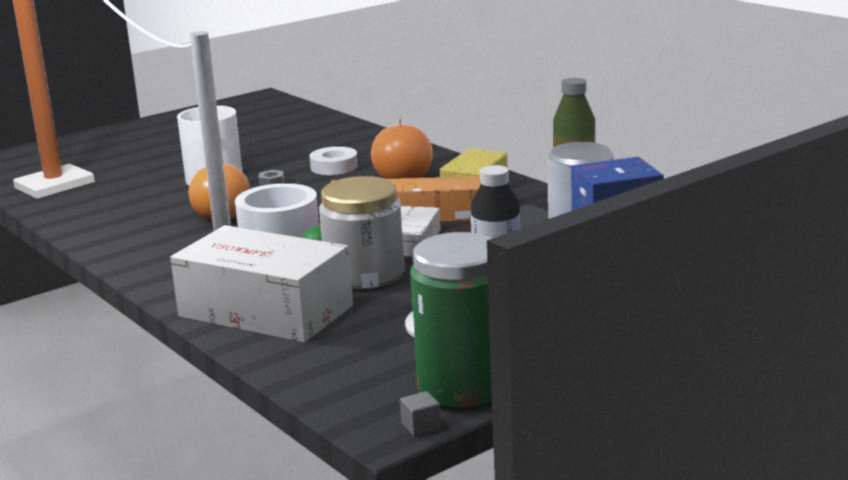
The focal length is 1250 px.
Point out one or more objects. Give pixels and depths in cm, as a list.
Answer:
- cube [420, 413]: 105.9 cm

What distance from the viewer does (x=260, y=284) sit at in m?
1.24

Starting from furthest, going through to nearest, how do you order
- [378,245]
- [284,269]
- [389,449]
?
[378,245] → [284,269] → [389,449]

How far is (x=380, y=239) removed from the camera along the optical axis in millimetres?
1328

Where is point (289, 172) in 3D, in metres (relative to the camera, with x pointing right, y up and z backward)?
(-0.186, 0.094, -1.734)

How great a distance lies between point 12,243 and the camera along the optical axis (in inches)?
129.78

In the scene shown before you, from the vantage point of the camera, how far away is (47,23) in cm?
319.4

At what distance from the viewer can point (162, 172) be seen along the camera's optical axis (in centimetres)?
176.2

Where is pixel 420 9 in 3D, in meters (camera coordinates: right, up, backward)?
(-0.019, 1.221, -6.626)

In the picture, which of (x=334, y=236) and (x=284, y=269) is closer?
(x=284, y=269)

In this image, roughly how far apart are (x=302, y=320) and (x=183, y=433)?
4.988ft

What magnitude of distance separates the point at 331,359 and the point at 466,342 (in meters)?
0.18

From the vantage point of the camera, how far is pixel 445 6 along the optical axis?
6.67m

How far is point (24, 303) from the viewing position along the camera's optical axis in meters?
3.33

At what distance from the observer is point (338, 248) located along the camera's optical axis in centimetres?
128.4

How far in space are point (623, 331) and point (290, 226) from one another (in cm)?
67.0

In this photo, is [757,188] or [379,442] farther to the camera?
[379,442]

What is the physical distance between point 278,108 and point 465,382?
3.435ft
